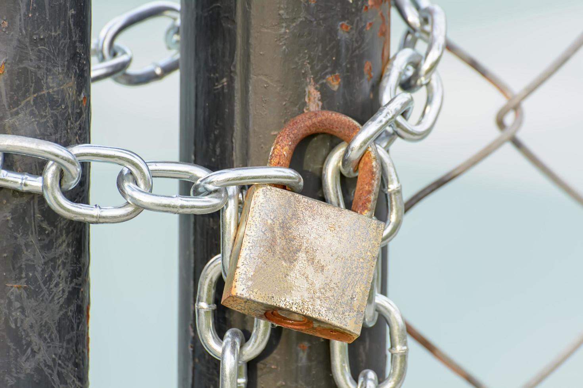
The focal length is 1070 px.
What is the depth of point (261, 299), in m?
0.33
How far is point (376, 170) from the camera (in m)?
0.35
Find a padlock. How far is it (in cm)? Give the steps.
Location: (307, 245)
Endpoints: (293, 328), (328, 112)
Size in the image = sqrt((328 - 293)**2 + (328 - 112)**2) = 219 px
Actual size ~ 7.0 cm
Distance = focal length * actual size / size in the image = 1070 * 7.0 / 219 = 34.2 cm
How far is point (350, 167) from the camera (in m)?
0.35
